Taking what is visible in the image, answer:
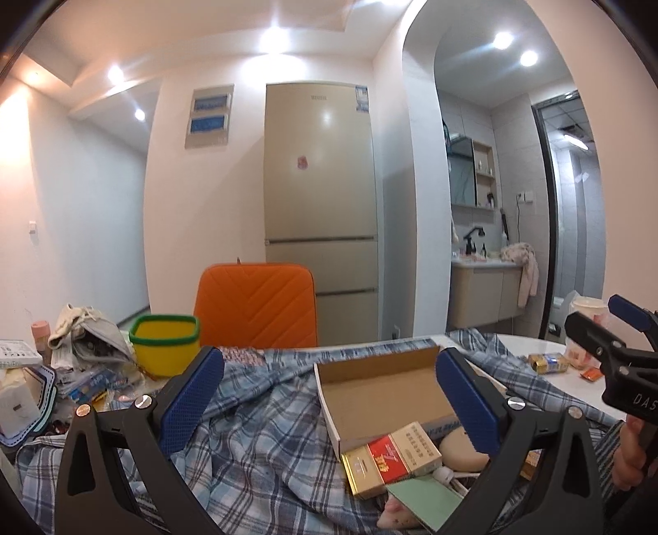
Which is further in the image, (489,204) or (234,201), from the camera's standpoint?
(489,204)

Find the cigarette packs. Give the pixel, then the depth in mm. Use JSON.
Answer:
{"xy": [391, 457], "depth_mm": 192}

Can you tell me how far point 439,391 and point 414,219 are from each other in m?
1.11

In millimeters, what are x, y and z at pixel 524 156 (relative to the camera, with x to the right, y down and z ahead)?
(1669, -999, 1470)

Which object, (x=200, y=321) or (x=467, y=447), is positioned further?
(x=200, y=321)

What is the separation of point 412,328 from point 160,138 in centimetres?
211.7

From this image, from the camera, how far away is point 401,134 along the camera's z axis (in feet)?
4.30

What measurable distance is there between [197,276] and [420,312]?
4.612ft

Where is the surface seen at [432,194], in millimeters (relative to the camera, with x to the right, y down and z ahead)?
(577, -441, 1264)

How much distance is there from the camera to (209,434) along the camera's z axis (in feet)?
0.78

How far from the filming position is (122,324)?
7.926 feet

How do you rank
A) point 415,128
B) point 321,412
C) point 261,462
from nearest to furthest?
point 261,462
point 321,412
point 415,128

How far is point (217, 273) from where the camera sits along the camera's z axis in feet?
2.16

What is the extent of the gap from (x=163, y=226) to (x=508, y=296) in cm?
243.9

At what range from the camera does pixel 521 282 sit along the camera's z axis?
1.44m

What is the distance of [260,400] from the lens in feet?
1.11

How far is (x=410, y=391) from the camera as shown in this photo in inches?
13.97

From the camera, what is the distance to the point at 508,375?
30.5 centimetres
